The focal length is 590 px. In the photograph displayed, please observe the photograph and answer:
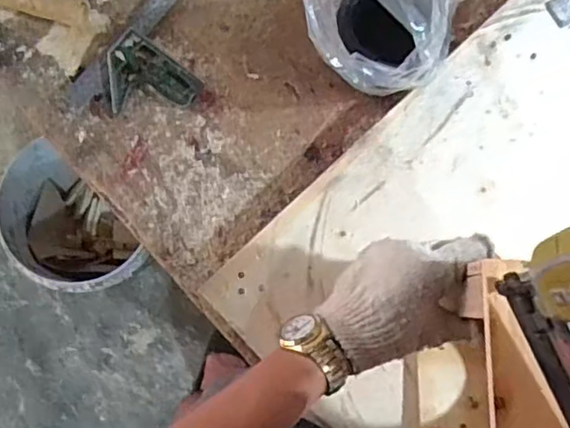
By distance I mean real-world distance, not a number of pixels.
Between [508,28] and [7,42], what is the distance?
0.515 m

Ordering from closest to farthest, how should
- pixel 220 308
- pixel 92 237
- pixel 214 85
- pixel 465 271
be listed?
pixel 465 271, pixel 220 308, pixel 214 85, pixel 92 237

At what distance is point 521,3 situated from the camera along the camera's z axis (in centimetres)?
63.3

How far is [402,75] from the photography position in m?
0.525

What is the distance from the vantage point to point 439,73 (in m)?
0.612

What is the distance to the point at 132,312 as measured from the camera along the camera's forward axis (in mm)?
1290

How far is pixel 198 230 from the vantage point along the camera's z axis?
599 millimetres

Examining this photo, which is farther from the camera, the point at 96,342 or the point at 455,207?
the point at 96,342

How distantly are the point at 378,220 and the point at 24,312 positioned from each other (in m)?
0.979

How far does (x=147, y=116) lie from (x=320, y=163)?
186mm

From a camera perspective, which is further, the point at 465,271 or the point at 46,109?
the point at 46,109

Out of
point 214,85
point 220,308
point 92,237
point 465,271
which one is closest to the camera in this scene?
point 465,271

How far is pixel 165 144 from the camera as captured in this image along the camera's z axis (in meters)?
0.605

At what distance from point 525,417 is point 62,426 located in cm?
112.2

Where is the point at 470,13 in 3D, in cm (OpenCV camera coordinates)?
(19.3, -21.3, 66.2)

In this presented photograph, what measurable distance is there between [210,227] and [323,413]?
208 millimetres

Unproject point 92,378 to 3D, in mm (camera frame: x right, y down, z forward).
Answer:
(-431, 368, 1272)

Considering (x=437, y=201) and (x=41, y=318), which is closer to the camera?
(x=437, y=201)

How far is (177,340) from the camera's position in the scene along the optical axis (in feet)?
4.300

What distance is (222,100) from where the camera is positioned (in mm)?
618

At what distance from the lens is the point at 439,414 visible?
1.800 feet

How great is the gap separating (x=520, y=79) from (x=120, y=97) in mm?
400

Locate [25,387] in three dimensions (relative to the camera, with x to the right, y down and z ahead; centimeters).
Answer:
(-57.7, 38.6, 124.7)
